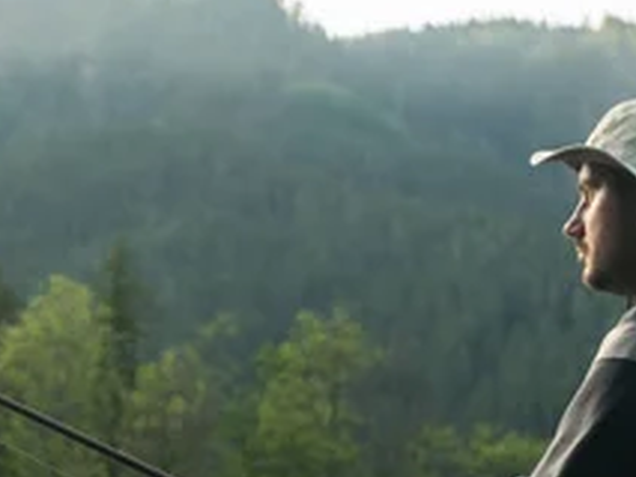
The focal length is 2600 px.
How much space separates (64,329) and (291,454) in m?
9.34

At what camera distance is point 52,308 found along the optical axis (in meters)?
76.7

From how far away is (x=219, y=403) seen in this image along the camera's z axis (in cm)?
7194

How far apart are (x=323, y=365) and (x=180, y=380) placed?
4.22 metres

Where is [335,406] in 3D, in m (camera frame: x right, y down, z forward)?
(0.50, 4.71, 72.38)

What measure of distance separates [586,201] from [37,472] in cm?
6830

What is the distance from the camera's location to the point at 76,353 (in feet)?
247

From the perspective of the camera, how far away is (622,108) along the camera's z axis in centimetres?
434

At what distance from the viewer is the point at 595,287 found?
435 centimetres

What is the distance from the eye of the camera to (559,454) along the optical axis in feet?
12.5

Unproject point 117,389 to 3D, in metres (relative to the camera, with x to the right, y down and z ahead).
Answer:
(-5.59, 4.21, 72.62)

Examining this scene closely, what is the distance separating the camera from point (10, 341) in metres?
75.0

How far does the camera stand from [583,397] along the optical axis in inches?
152

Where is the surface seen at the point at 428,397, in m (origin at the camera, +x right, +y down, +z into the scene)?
(3.31, 4.79, 77.79)

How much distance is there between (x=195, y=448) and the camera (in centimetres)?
6946
